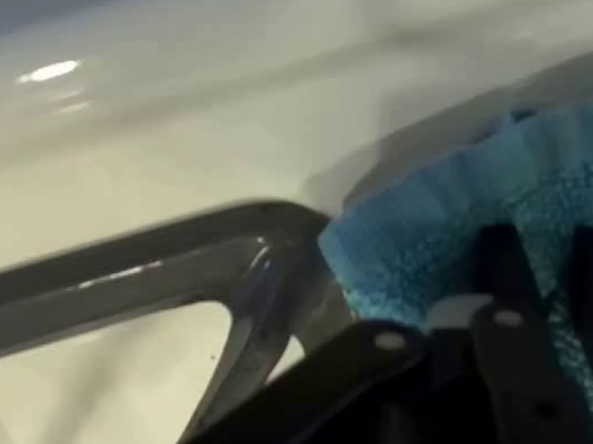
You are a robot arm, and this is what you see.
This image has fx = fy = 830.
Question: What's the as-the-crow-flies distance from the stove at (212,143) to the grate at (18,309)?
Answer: Around 5.6 cm.

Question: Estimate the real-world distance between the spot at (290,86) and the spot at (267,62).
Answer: Around 0.7 cm.

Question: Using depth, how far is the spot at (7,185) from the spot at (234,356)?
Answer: Around 5.7 cm.

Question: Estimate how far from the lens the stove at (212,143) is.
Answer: Around 17.1 cm.

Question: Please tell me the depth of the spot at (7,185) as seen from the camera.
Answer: Around 17.6 cm.

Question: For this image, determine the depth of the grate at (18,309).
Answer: Around 18.5 cm.

